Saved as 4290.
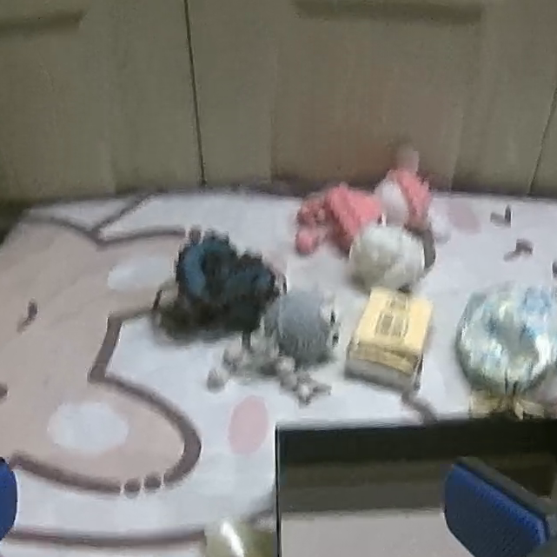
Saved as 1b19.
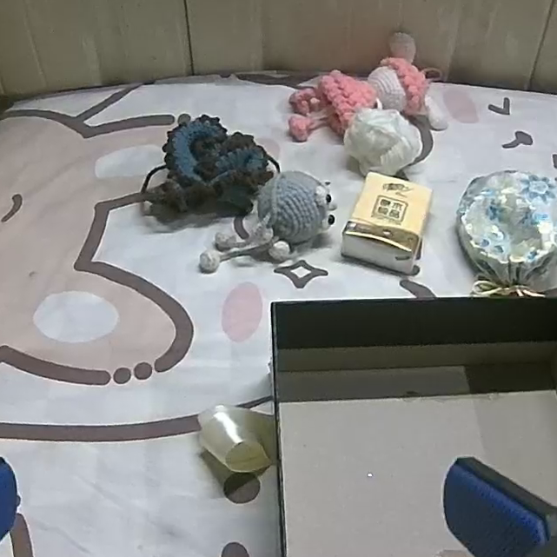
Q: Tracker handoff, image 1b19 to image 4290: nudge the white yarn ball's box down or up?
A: down
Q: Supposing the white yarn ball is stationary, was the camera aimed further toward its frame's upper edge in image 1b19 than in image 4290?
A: no
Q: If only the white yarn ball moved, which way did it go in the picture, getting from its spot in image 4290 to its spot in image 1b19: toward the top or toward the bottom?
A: toward the top
